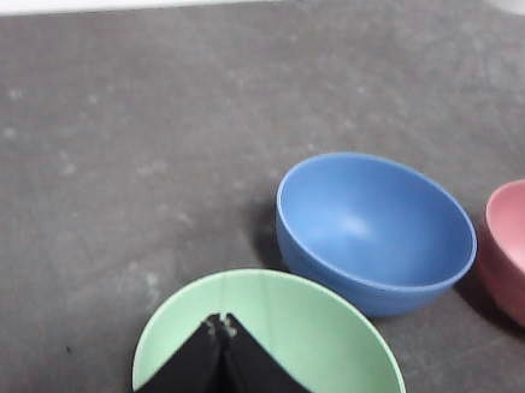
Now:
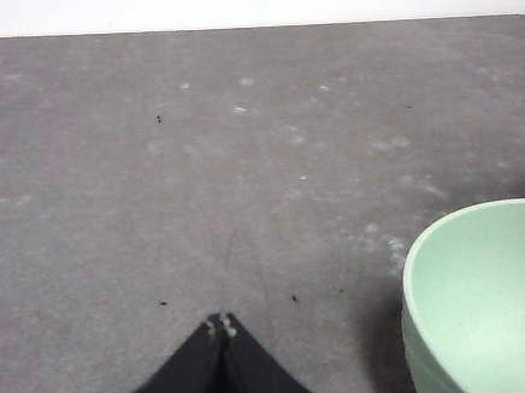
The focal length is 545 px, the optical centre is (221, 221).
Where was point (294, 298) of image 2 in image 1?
[68, 349]
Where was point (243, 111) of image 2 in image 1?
[14, 134]
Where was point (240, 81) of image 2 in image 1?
[8, 93]
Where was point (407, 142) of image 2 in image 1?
[165, 165]
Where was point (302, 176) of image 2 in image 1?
[74, 213]
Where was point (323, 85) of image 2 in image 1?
[92, 97]
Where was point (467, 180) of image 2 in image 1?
[210, 204]
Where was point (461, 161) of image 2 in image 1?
[207, 184]
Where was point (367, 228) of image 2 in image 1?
[129, 267]
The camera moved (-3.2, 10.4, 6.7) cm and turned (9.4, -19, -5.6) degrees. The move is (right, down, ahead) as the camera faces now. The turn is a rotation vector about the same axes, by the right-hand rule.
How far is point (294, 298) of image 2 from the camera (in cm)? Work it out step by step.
In image 1: (68, 349)
Lens distortion: small
With the camera's turn undone = (68, 349) rotated by (-9.4, 19, 5.6) degrees = (234, 434)
Shift in y = 434 - 298 = 136 px
Pixels from centre = 434 - 221 = 213 px
Depth = (focal length · move down - pixels from centre · move ahead) / shift = (545 · 10.4 - 213 · 6.7) / 136 = (5668 - 1427.1) / 136 = 4240.9 / 136 = 31.2 cm
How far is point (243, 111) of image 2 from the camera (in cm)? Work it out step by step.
In image 1: (14, 134)
Lens distortion: small
With the camera's turn undone = (14, 134) rotated by (-9.4, 19, 5.6) degrees = (210, 218)
Shift in y = 218 - 111 = 107 px
Pixels from centre = 218 - 221 = -3 px
Depth = (focal length · move down - pixels from centre · move ahead) / shift = (545 · 10.4 - (-3) · 6.7) / 107 = (5668 - (-20.1)) / 107 = 5688.1 / 107 = 53.2 cm
